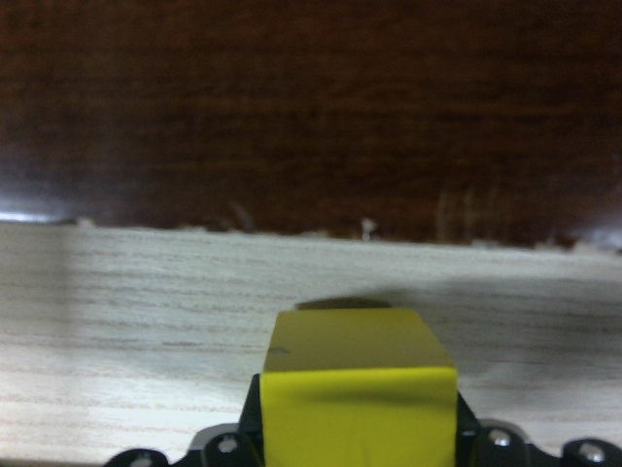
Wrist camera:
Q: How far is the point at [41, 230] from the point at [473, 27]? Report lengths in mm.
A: 163
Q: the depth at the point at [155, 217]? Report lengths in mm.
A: 80
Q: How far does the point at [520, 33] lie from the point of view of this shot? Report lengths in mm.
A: 74
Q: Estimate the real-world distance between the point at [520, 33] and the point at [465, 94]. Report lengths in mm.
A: 13
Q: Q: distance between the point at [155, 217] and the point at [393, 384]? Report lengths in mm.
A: 72
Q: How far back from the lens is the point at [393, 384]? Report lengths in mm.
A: 114
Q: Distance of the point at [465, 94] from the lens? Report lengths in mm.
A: 75
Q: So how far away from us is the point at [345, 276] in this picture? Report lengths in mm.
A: 166
